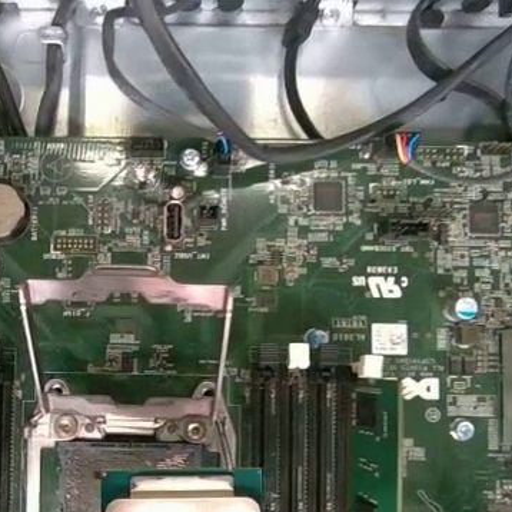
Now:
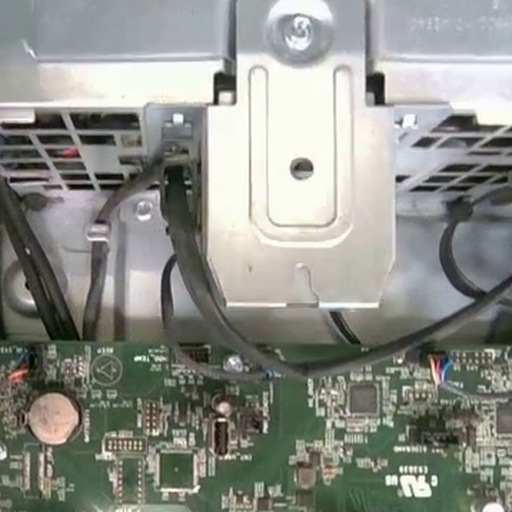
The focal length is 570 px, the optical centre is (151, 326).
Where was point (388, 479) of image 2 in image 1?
[355, 280]
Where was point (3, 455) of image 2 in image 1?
out of view
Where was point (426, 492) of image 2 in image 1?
[396, 294]
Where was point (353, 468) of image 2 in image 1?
[318, 268]
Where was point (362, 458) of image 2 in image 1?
[327, 257]
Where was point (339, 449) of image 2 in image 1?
[303, 248]
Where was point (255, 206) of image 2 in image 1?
out of view
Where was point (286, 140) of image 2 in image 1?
out of view
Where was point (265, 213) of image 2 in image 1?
out of view
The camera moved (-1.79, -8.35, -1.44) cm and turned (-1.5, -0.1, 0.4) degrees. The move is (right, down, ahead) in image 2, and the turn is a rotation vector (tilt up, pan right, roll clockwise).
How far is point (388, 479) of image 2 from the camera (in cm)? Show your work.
Match in image 1: (355, 280)
Lens distortion: small
With the camera's turn undone = (355, 280) rotated by (1.5, 0.1, -0.4) degrees = (356, 263)
Disparity in y = 263 - 479 = -216 px
Pixels from centre = 263 - 326 = -63 px
Depth = (focal length * move down - pixels from centre * move ahead) / disparity = (570 * (-8.35) - (-63) * (-1.44)) / (-216) = (-4759.5 - 90.72) / (-216) = -4850.22 / (-216) = 22.5 cm
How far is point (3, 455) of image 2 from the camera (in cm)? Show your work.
Match in image 1: out of view, so can't triangulate
Estimated depth ≈ 22.6 cm
